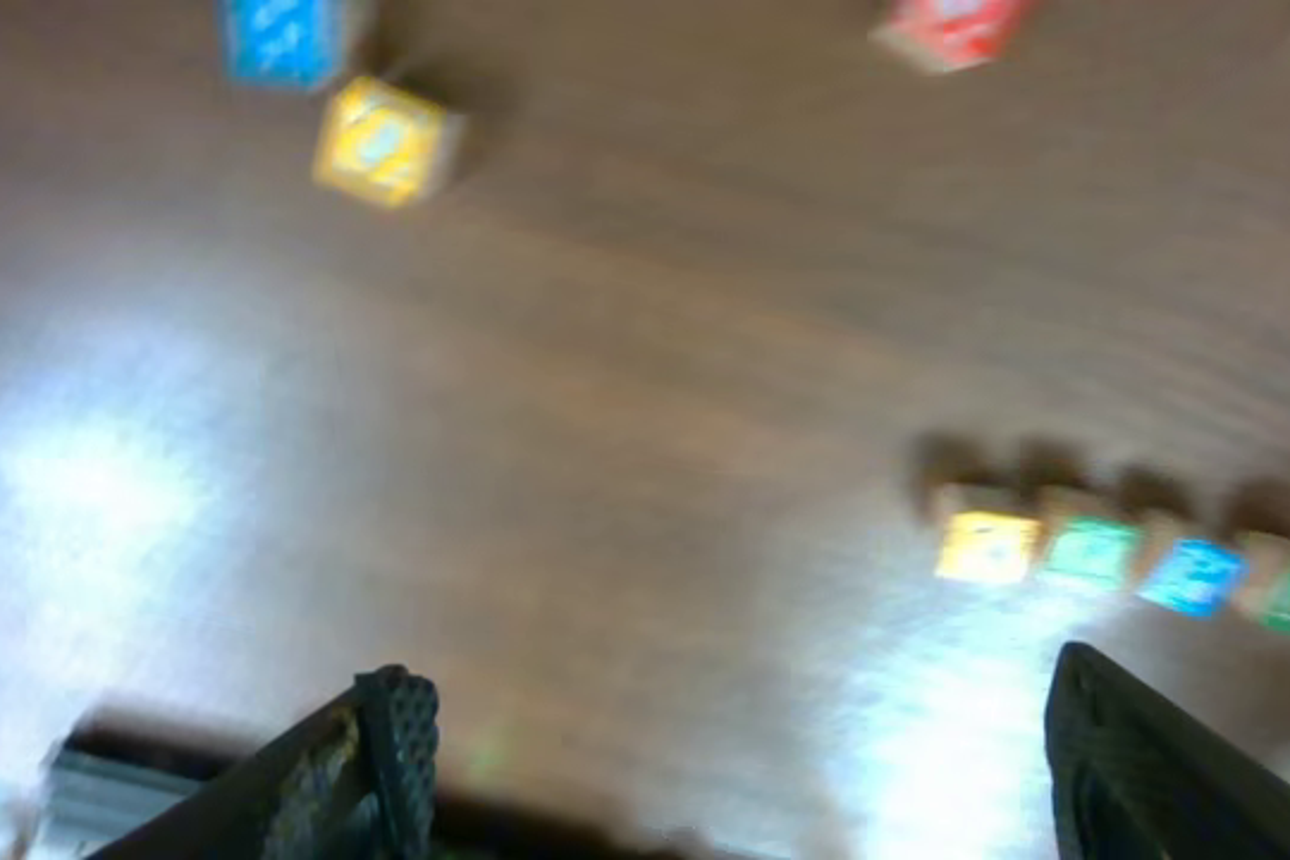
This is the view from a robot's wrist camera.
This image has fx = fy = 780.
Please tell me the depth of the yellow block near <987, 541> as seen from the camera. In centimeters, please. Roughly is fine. 32 cm
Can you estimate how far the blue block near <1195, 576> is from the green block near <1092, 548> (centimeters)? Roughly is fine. 5 cm
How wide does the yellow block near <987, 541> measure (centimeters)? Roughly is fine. 4 cm
